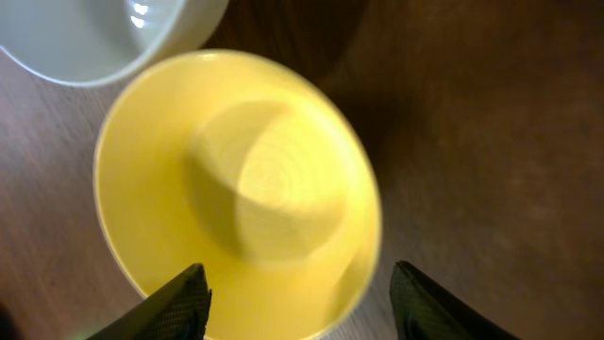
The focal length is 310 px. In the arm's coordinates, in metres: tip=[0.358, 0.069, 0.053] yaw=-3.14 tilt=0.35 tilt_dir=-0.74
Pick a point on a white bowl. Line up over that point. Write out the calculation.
White bowl: at (82, 42)
Spot straight below the gripper: (331, 215)
Gap right in the image ≈ -0.126 m
Gap up in the image ≈ 0.082 m
Image right, in the arm's axes = (cos(yaw), sin(yaw)) = (cos(-3.14), sin(-3.14)) = (-1.000, -0.002)
Image up, in the arm's axes = (-sin(yaw), cos(yaw)) = (0.002, -1.000)
Move = gap right × image right + gap up × image up = -0.126 × (-1.000, -0.002) + 0.082 × (0.002, -1.000) = (0.126, -0.082) m
Goal = tip + move = (0.358, 0.069) + (0.126, -0.082) = (0.484, -0.013) m
Length of the move = √(0.126² + (-0.082)²) = 0.150 m
Lined up before the move (within 0.02 m)? 0.150 ≥ 0.02, so no
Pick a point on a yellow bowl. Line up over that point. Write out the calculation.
Yellow bowl: at (236, 190)
Spot straight below the gripper: (331, 215)
Gap right in the image ≈ -0.052 m
Gap up in the image ≈ 0.008 m
Image right, in the arm's axes = (cos(yaw), sin(yaw)) = (cos(-3.14), sin(-3.14)) = (-1.000, -0.002)
Image up, in the arm's axes = (-sin(yaw), cos(yaw)) = (0.002, -1.000)
Move = gap right × image right + gap up × image up = -0.052 × (-1.000, -0.002) + 0.008 × (0.002, -1.000) = (0.052, -0.008) m
Goal = tip + move = (0.358, 0.069) + (0.052, -0.008) = (0.410, 0.061) m
Length of the move = √(0.052² + (-0.008)²) = 0.053 m
Lined up before the move (within 0.02 m)? 0.053 ≥ 0.02, so no
